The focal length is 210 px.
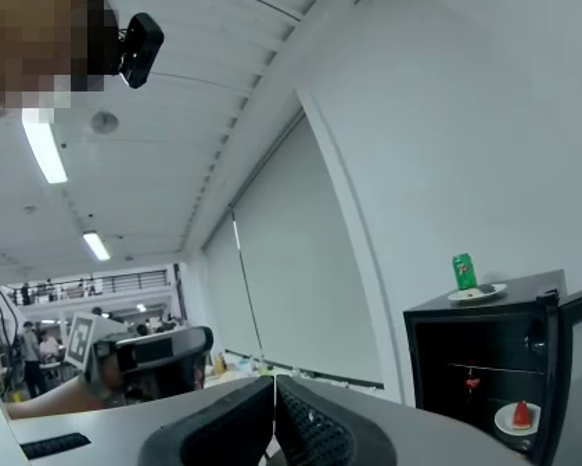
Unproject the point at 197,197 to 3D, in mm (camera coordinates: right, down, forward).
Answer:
(-1407, -575, 3040)

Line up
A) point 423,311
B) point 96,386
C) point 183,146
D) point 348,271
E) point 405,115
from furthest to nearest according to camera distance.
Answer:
point 183,146 → point 348,271 → point 405,115 → point 423,311 → point 96,386

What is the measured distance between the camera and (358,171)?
109.3 centimetres

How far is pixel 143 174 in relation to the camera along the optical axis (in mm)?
2235

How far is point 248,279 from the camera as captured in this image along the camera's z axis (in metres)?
2.53

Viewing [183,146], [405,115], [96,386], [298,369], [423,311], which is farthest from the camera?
[183,146]

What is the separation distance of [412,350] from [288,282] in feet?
4.81

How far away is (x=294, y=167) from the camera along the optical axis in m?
1.85

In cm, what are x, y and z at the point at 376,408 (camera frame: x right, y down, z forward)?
(3.7, 7.0, 6.5)

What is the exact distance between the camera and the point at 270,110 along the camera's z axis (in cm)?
176.5

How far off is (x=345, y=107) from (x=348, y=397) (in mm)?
1364

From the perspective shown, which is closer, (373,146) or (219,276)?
(373,146)

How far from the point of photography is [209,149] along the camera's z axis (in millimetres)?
2309

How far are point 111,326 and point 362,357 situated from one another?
1481 millimetres

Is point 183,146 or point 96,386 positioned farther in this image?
point 183,146

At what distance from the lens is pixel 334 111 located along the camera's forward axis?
1210 mm

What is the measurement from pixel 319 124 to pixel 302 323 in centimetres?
154.9

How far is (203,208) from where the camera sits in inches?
119.09

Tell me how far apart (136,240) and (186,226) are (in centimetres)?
105.3

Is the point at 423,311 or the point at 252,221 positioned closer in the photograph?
the point at 423,311

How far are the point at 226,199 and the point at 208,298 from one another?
2145 millimetres

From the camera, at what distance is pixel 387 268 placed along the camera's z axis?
94.7cm

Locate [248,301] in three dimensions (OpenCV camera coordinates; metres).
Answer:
(-0.540, 0.872, 2.533)
